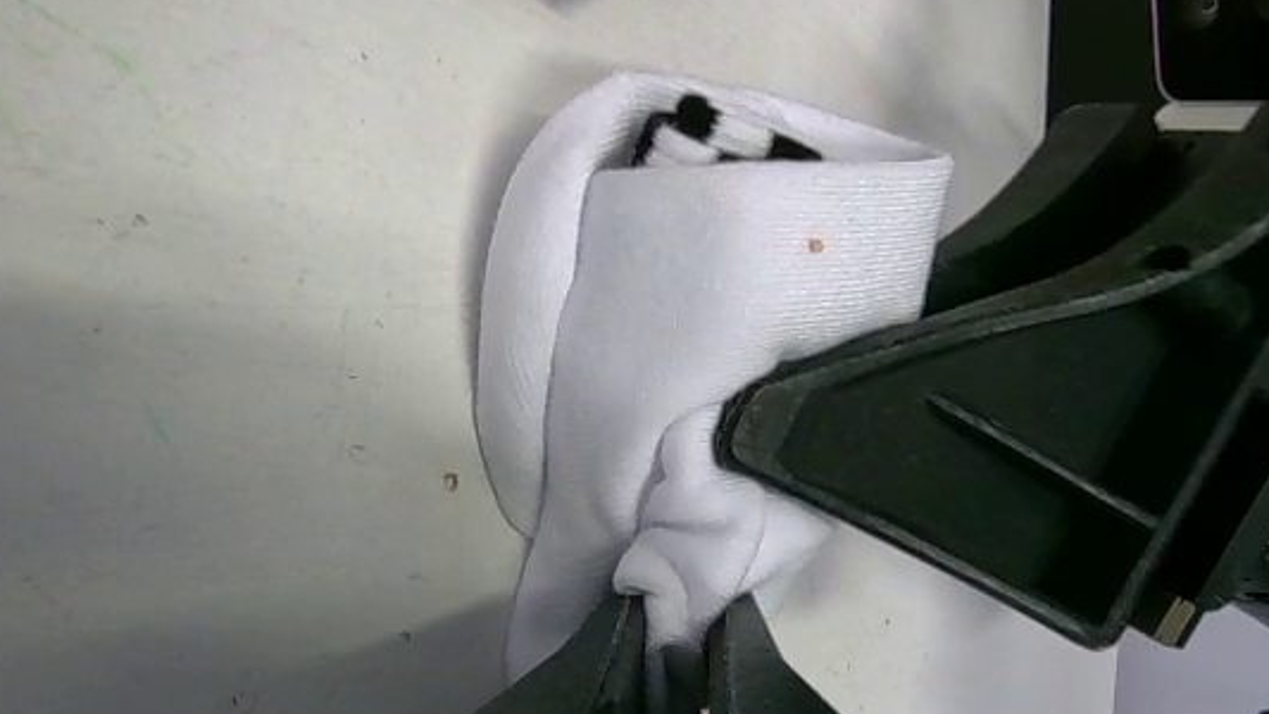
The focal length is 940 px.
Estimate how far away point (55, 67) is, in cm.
9.2
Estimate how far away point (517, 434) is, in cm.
14.1
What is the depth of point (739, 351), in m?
0.134
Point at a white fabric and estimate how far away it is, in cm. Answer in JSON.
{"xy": [648, 291], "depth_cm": 13.4}
